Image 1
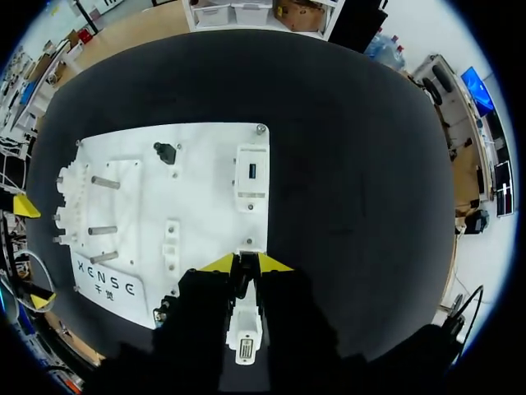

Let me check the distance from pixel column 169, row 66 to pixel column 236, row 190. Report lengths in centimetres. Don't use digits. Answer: Twenty-two centimetres.
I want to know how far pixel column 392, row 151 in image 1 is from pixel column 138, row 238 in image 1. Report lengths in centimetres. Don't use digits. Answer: Thirty-four centimetres.
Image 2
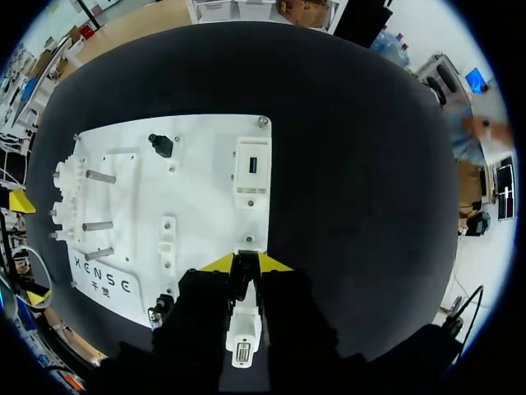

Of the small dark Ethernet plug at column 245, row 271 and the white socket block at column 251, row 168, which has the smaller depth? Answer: The small dark Ethernet plug.
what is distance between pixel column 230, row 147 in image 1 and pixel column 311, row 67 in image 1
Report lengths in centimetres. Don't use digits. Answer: Seventeen centimetres.
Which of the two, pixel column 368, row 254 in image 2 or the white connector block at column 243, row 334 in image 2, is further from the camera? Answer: Pixel column 368, row 254 in image 2.
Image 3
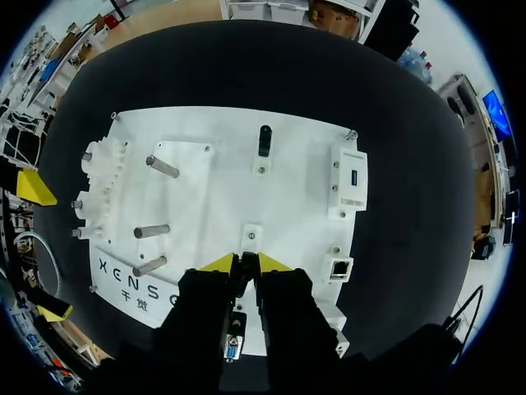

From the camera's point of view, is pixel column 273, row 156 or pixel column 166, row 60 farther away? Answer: Pixel column 166, row 60.
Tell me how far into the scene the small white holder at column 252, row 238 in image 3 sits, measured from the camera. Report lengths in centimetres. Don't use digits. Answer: Fourteen centimetres.
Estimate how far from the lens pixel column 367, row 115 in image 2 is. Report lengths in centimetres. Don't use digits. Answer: Seventeen centimetres.
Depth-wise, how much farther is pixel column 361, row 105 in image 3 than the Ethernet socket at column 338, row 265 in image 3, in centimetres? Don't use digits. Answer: Three centimetres.
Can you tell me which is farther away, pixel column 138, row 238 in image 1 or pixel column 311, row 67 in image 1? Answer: Pixel column 311, row 67 in image 1.
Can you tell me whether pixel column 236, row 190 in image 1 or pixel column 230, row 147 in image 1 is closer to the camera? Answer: Pixel column 236, row 190 in image 1.
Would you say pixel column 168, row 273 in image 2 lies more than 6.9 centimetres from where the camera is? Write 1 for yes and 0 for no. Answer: 1
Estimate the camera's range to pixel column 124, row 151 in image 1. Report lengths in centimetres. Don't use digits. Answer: Sixteen centimetres.
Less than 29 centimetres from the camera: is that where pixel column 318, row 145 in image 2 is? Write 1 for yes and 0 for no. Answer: 1
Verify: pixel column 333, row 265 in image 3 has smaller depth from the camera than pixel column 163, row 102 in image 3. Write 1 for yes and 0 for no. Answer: 1
